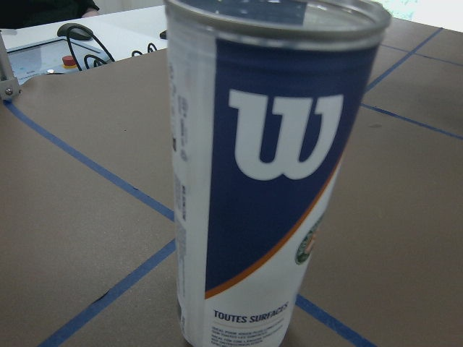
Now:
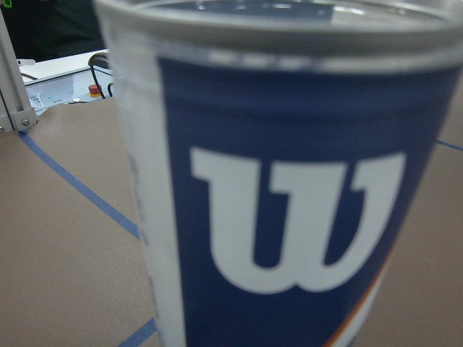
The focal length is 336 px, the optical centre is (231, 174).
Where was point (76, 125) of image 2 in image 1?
[59, 95]
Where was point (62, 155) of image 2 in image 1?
[50, 123]
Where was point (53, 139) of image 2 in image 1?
[39, 108]
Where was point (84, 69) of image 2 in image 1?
[54, 40]
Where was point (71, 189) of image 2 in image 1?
[65, 153]
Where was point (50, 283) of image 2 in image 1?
[59, 232]
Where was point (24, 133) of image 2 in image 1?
[9, 102]
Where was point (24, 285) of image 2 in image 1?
[35, 234]
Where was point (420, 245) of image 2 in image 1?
[372, 196]
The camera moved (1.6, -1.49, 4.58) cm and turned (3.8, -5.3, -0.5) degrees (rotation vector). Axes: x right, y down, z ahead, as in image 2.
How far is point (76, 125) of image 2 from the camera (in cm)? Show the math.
Match in image 1: (59, 95)
Lens distortion: small
Corrected for the turn = (59, 95) rotated by (-3.8, 5.3, 0.5) degrees = (99, 120)
Disparity in x = 99 - 76 = 23 px
Pixels from centre = 99 - 231 = -132 px
Depth = (focal length · move right - pixels from centre · move ahead) / disparity = (336 · 1.6 - (-132) · 4.58) / 23 = (537.6 - (-604.56)) / 23 = 1142.16 / 23 = 49.7 cm
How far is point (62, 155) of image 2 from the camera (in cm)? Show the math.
Match in image 1: (50, 123)
Lens distortion: small
Corrected for the turn = (50, 123) rotated by (-3.8, 5.3, 0.5) degrees = (90, 146)
Disparity in x = 90 - 62 = 28 px
Pixels from centre = 90 - 231 = -141 px
Depth = (focal length · move right - pixels from centre · move ahead) / disparity = (336 · 1.6 - (-141) · 4.58) / 28 = (537.6 - (-645.78)) / 28 = 1183.38 / 28 = 42.3 cm
